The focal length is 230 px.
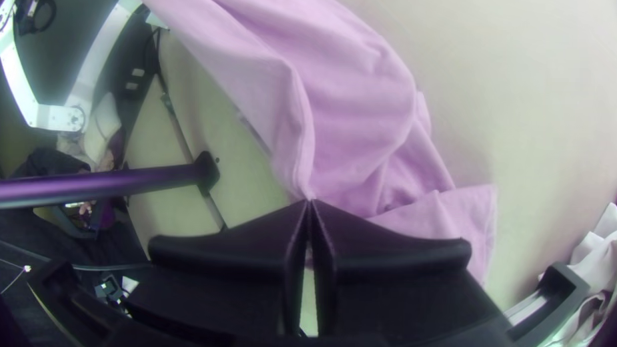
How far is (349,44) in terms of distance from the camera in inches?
5.44

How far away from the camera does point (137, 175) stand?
196mm

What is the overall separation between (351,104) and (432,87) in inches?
3.20

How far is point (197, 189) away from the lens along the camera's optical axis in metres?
0.308

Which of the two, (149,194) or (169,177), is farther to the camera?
(149,194)

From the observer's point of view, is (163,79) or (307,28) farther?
(163,79)

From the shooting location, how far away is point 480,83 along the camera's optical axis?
0.139 m

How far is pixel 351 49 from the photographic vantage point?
138mm

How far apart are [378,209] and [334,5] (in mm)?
161

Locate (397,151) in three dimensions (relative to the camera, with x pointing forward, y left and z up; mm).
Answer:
(143, -58, 14)

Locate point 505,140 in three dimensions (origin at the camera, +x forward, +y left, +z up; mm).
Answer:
(136, -164, 21)

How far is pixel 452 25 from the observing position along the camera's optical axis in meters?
0.139

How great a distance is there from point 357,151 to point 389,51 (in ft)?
0.261

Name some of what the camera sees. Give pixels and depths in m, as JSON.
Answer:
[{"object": "t-shirt", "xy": [351, 113], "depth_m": 0.142}]

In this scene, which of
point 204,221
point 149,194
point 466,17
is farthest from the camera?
point 149,194

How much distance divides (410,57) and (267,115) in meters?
0.130

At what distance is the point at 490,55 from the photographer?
0.423ft

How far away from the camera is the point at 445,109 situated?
15.8 centimetres
